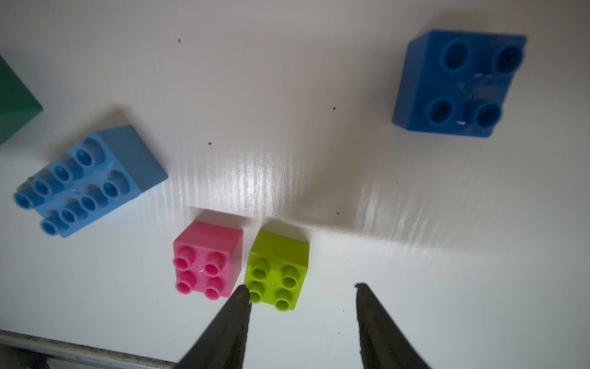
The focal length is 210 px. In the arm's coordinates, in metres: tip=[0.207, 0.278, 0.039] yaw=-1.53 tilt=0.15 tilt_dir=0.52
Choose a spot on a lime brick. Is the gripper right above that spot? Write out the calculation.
Lime brick: at (277, 271)
Spot straight below the gripper: (301, 271)
Gap right in the picture ~ -0.013 m
Gap up in the picture ~ -0.001 m
Picture right, in the arm's axes = (cos(yaw), sin(yaw)) = (cos(-1.53), sin(-1.53)) = (0.041, -0.999)
Picture up, in the arm's axes = (-sin(yaw), cos(yaw)) = (0.999, 0.041)
Move = gap right * picture right + gap up * picture up = -0.013 * (0.041, -0.999) + (-0.001) * (0.999, 0.041) = (-0.002, 0.013) m
New position = tip + move = (0.207, 0.278) + (-0.002, 0.013) = (0.205, 0.291) m
Length of the move = sqrt((-0.002)**2 + 0.013**2) = 0.013 m
Lined up (within 0.02 m)? 0.013 < 0.02, so yes
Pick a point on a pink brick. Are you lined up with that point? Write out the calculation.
Pink brick: at (207, 258)
Spot straight below the gripper: (301, 271)
Gap right in the picture ~ -0.052 m
Gap up in the picture ~ 0.004 m
Picture right, in the arm's axes = (cos(yaw), sin(yaw)) = (cos(-1.53), sin(-1.53)) = (0.041, -0.999)
Picture up, in the arm's axes = (-sin(yaw), cos(yaw)) = (0.999, 0.041)
Move = gap right * picture right + gap up * picture up = -0.052 * (0.041, -0.999) + 0.004 * (0.999, 0.041) = (0.002, 0.052) m
New position = tip + move = (0.207, 0.278) + (0.002, 0.052) = (0.209, 0.330) m
Length of the move = sqrt(0.002**2 + 0.052**2) = 0.052 m
Lined up (within 0.02 m)? 0.052 >= 0.02, so no
